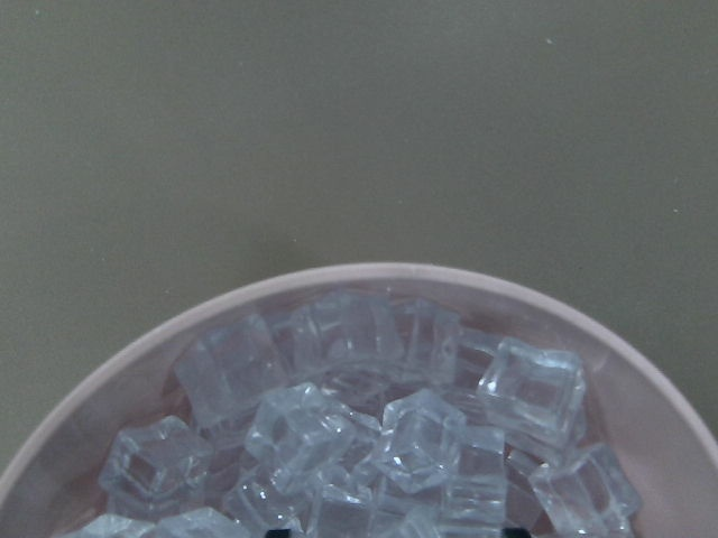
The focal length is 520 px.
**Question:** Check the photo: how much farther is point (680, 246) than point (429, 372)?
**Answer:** Looks like 7.4 cm.

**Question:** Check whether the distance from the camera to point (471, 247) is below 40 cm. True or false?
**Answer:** true

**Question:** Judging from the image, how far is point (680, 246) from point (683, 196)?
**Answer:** They're about 2.2 cm apart.

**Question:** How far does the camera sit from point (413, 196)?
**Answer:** Maybe 22.0 cm.

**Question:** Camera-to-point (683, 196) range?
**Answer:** 23.4 cm or so.

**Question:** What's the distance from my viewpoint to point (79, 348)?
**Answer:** Close to 20.7 cm.

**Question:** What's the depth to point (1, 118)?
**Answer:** Close to 20.3 cm.

